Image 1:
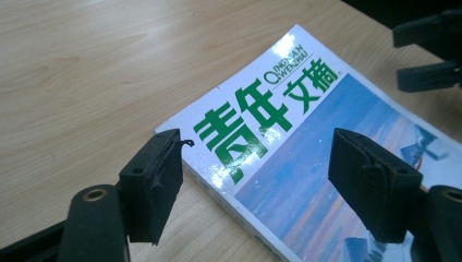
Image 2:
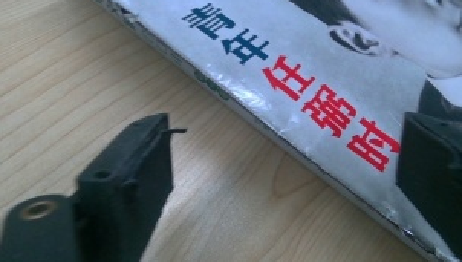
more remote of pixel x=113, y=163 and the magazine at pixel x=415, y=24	the magazine at pixel x=415, y=24
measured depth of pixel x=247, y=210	14.0 cm
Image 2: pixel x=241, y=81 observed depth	13.9 cm
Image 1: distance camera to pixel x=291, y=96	21.0 cm
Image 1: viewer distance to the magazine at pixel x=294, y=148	18.0 cm
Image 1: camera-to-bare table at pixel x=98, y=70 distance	21.1 cm
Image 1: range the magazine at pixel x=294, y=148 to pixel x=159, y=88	12.7 cm
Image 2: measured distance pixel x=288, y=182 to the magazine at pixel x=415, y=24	10.8 cm
